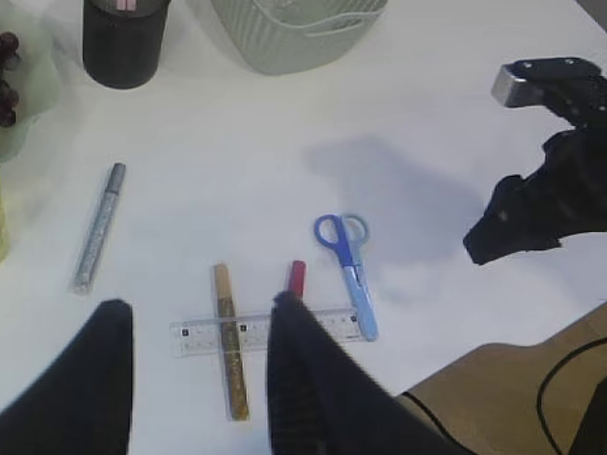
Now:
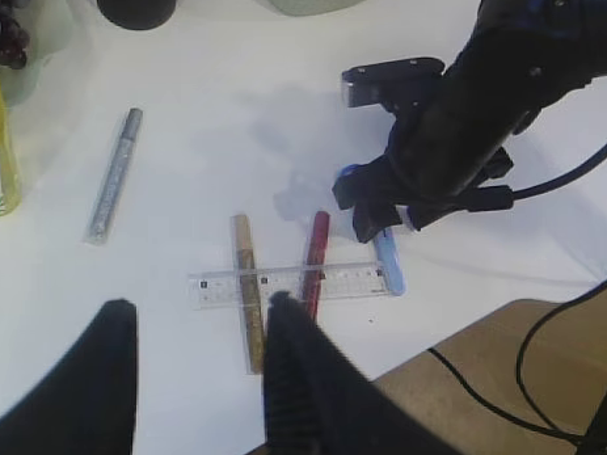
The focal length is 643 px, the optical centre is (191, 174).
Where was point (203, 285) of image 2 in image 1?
[185, 333]
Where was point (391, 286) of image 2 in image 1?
[365, 332]
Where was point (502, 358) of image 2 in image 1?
[485, 406]
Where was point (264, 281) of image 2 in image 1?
[243, 328]
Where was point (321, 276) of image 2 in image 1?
hidden
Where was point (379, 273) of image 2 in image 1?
[354, 319]
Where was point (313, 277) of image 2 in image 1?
hidden
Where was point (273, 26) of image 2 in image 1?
[249, 85]
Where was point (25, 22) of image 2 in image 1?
[15, 84]
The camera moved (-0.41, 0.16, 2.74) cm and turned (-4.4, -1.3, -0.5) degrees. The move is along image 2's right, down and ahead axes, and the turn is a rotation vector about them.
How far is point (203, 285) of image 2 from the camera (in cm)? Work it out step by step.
Same point in image 1: (185, 333)
Lens distortion: small
With the camera's turn undone = (185, 333) rotated by (4.4, 1.3, 0.5) degrees = (198, 281)
Disparity in x = 198 - 203 = -5 px, too small to triangulate
Depth ≈ 52.1 cm
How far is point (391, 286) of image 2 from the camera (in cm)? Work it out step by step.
Same point in image 1: (365, 332)
Lens distortion: small
With the camera's turn undone = (365, 332) rotated by (4.4, 1.3, 0.5) degrees = (377, 283)
Disparity in x = 377 - 391 = -14 px
Pixels from centre = 377 - 191 = 186 px
Depth = (focal length × move right - pixels from centre × move ahead) / disparity = (643 × (-0.41) - 186 × 2.74) / (-14) = (-263.63 - 509.64) / (-14) = -773.27 / (-14) = 55.2 cm
